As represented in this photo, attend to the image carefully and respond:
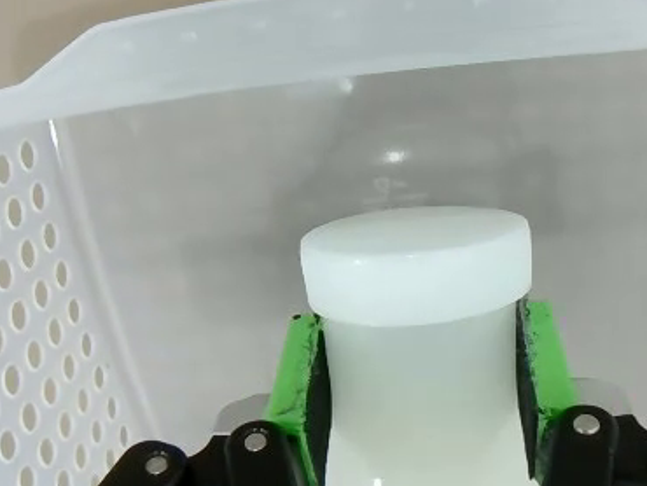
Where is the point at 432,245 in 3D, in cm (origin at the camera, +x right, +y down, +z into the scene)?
(2.1, 0.1, 12.3)

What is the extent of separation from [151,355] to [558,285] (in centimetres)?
12.7

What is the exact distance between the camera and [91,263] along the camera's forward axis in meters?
0.185

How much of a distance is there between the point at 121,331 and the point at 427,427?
10.9cm

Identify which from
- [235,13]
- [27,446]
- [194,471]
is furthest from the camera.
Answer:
[27,446]

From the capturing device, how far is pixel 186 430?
0.210 m

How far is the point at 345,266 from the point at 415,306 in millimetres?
16

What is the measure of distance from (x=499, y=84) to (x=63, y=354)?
0.467 ft

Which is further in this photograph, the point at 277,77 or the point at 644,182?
the point at 644,182

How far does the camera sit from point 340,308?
5.20 inches

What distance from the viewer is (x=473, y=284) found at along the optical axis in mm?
123

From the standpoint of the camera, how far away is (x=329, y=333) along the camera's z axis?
0.138 m

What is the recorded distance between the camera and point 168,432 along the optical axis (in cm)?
21.1

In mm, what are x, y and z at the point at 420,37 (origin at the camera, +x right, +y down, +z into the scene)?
(13, -27, 81)

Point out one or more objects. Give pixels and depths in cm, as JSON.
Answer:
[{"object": "frosted-white translucent conical flask", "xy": [417, 270], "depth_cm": 12.2}]

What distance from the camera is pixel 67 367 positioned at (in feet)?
0.575

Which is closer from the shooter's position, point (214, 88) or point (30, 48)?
point (214, 88)

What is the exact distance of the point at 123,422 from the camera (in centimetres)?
20.0
